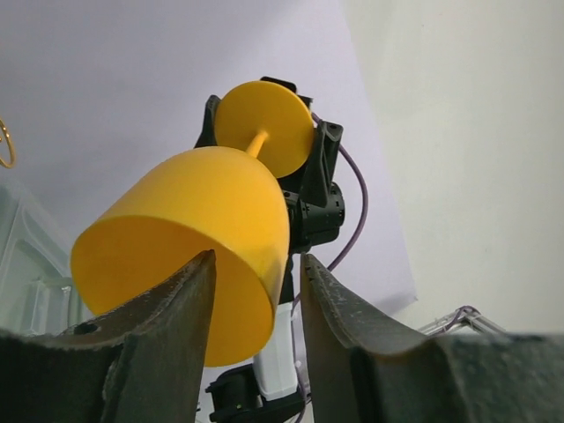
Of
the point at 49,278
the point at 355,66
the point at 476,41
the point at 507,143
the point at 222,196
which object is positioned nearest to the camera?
the point at 222,196

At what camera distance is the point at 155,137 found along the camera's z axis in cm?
75.8

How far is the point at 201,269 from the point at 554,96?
130.3 centimetres

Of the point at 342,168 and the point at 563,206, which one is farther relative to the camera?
the point at 563,206

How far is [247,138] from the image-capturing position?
11.00 inches

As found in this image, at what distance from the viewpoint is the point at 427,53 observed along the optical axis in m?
0.963

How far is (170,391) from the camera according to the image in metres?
0.082

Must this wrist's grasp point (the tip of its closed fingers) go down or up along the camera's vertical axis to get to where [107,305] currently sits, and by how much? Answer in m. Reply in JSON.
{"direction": "down", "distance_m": 0.021}

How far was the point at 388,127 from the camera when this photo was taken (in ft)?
3.208

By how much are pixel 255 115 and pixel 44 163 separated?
62.8 cm

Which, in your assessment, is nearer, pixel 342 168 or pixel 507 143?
pixel 342 168

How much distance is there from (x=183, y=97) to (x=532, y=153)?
0.996 meters

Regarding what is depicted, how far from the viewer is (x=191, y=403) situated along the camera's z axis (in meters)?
0.105

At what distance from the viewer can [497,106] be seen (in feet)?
3.444

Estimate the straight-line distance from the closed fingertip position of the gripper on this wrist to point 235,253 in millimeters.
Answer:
17

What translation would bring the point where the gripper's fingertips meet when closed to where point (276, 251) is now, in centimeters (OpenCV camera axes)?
(0.8, -0.2, 0.7)

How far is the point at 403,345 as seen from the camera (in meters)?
0.065

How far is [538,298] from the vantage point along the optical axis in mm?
1257

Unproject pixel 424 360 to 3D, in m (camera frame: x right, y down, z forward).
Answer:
(0.014, 0.014, 0.037)

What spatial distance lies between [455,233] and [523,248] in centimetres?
26.9

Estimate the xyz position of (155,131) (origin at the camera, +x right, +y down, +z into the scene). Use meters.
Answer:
(-0.254, -0.160, 0.756)

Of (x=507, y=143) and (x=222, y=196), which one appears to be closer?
(x=222, y=196)

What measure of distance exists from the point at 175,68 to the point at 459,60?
0.719 metres

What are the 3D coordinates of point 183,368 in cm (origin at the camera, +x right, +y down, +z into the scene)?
(-2.5, 4.0, 9.4)

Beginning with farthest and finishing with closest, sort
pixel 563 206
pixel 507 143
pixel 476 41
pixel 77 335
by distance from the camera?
pixel 563 206 → pixel 507 143 → pixel 476 41 → pixel 77 335

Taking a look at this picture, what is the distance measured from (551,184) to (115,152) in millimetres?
1218

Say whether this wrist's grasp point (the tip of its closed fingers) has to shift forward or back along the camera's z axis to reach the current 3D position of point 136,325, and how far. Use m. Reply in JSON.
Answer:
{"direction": "back", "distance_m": 0.072}
